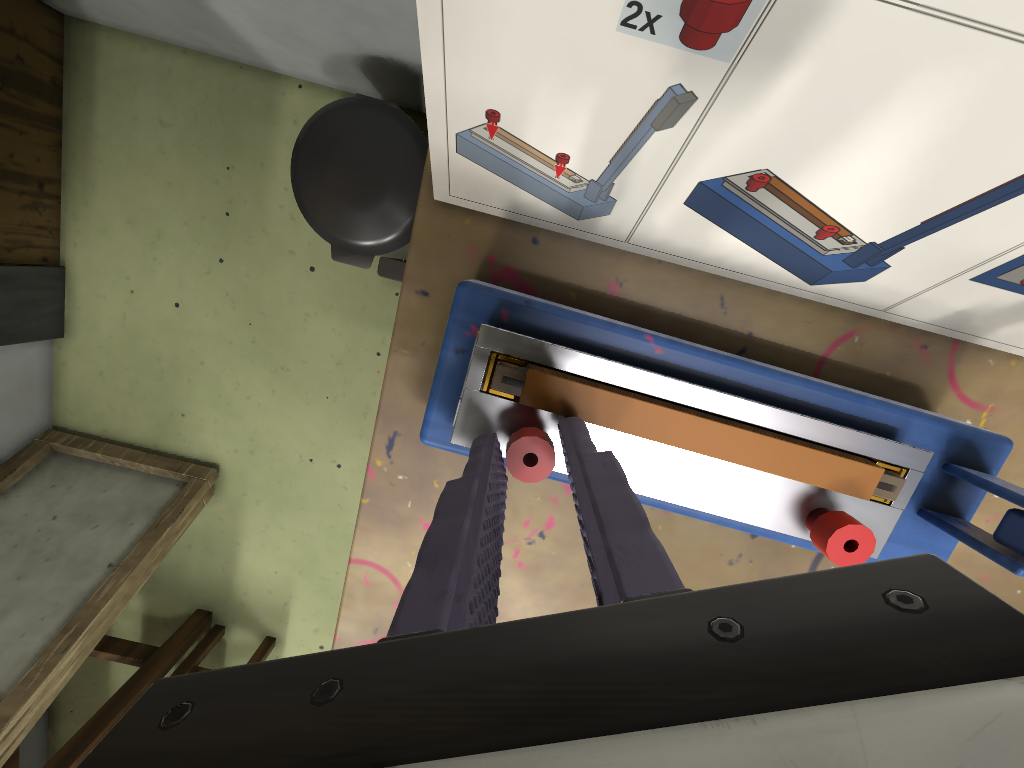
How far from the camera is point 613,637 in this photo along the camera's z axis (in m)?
0.066

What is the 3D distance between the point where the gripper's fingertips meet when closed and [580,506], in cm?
8.1

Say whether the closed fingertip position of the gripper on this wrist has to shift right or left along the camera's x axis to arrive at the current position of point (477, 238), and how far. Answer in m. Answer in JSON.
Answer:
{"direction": "left", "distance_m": 0.029}

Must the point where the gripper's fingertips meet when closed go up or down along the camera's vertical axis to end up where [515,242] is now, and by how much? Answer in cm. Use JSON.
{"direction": "up", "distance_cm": 11.2}

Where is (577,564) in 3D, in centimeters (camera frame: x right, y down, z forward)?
(4.5, 12.4, 31.0)

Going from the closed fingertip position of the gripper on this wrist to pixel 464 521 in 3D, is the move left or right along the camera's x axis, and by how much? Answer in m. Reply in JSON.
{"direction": "left", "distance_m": 0.023}

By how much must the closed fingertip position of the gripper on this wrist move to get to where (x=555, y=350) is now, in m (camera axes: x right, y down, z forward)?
(0.011, -0.046, 0.002)

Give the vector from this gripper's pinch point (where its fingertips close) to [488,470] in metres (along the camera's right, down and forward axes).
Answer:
(-0.018, 0.001, -0.043)

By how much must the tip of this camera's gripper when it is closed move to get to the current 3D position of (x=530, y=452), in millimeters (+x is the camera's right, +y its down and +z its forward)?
(-1, -1, -12)

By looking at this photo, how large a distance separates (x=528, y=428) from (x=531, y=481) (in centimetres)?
2.3

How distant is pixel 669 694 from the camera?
5.6cm

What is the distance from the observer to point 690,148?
0.185m

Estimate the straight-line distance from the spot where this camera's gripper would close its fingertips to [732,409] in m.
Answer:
0.096

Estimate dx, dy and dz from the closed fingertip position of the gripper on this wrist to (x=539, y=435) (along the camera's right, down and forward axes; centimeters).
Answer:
(0.3, -0.8, -1.0)

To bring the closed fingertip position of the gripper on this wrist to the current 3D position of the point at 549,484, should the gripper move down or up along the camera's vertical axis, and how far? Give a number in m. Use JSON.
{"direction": "down", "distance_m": 0.036}

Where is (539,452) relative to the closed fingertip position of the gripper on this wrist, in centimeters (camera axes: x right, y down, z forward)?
(0.3, -0.1, -1.2)

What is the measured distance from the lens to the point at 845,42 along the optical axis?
0.451ft

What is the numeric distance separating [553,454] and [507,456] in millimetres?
20

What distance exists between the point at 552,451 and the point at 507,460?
0.020 meters

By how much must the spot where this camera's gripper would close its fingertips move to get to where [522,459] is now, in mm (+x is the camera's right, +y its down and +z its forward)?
(-5, 2, -11)
